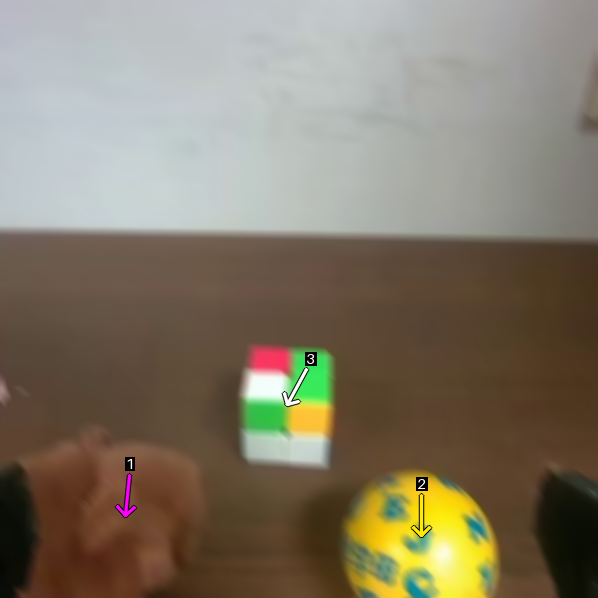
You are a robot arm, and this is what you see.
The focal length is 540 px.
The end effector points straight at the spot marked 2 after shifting 2.0 inches right and 4.0 inches down.
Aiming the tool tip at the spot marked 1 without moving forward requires 2.6 inches left and 3.8 inches down.
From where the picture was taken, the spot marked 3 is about 11.6 inches away.
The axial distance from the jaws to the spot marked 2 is 3.2 inches.
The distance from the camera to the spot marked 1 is 8.3 inches.
